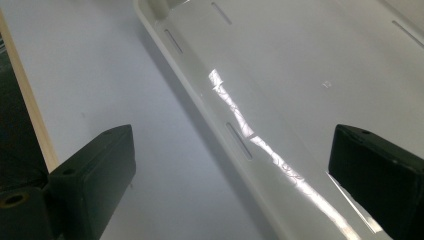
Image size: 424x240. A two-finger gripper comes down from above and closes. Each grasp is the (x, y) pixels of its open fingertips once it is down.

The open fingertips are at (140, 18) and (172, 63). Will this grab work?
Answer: No

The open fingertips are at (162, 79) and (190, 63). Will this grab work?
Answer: No

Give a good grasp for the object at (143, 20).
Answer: [[146, 51], [171, 34]]

